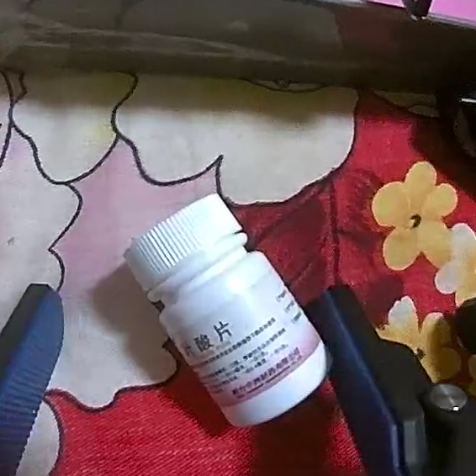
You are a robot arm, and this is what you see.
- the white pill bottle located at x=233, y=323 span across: 0.026 meters.
